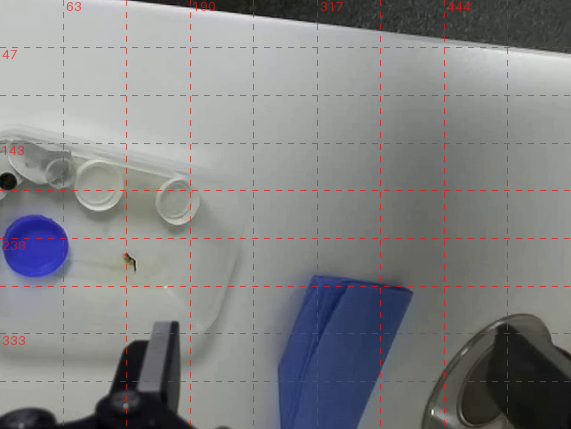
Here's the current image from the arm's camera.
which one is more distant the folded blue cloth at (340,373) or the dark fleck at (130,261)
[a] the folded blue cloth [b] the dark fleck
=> [a] the folded blue cloth
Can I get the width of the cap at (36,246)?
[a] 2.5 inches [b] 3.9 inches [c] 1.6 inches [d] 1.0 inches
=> [c] 1.6 inches
